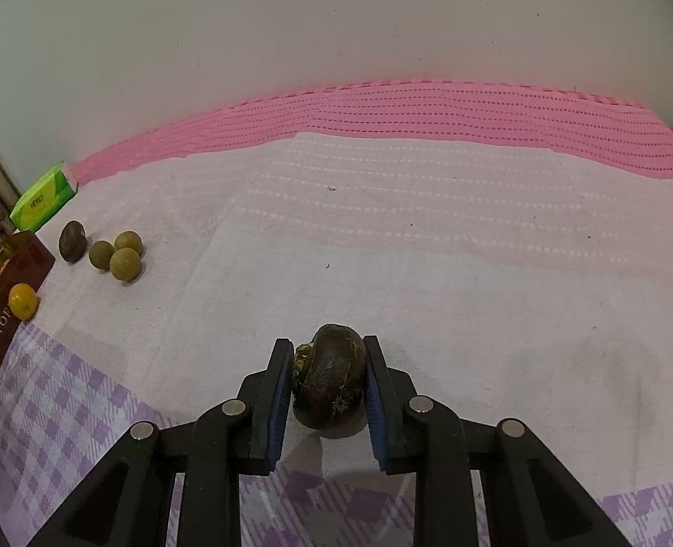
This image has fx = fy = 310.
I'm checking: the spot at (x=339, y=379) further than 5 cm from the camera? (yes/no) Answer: Yes.
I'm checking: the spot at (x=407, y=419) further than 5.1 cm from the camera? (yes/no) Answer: Yes.
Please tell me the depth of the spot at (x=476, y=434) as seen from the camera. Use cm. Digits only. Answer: 7.0
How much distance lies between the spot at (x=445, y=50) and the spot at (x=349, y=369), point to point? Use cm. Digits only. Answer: 37.2
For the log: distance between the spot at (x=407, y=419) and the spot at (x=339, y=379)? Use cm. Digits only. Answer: 2.6
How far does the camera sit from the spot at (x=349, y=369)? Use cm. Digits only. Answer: 9.4
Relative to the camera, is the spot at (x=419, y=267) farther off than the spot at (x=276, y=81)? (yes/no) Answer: No.
